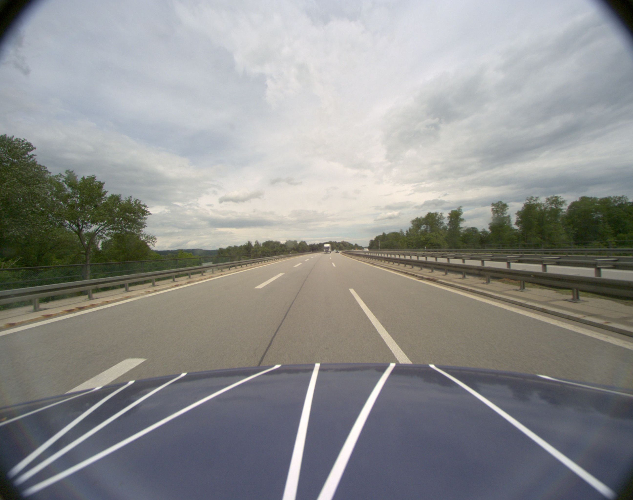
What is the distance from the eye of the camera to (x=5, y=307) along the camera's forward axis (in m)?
4.99

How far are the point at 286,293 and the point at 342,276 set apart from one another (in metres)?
5.56

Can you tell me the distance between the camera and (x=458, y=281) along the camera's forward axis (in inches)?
366

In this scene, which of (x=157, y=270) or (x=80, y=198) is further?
(x=80, y=198)

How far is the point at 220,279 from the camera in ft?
43.0

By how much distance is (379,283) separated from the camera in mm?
10633

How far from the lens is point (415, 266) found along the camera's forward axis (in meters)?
13.1

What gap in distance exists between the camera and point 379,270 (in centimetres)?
1638

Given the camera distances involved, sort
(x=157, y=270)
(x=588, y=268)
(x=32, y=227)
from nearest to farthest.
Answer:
(x=588, y=268) < (x=157, y=270) < (x=32, y=227)

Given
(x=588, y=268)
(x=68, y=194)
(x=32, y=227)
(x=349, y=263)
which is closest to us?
(x=588, y=268)

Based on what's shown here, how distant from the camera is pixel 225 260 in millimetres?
19014

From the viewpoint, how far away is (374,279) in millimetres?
11798

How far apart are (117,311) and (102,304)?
111 centimetres

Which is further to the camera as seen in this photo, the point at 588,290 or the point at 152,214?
the point at 152,214

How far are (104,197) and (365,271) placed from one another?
56.2 m

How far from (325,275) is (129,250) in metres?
61.0

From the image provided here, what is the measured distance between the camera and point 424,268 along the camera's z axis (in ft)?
38.6

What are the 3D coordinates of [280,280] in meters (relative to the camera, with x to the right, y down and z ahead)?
(-2.04, 1.53, 12.35)

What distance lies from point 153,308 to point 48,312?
2.60 metres

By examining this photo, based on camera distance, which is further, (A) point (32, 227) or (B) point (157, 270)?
(A) point (32, 227)

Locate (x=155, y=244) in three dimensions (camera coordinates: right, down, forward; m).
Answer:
(-41.78, -2.15, 57.29)

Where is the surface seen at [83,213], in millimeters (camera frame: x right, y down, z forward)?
(-43819, -7258, 41666)

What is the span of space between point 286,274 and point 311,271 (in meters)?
2.06
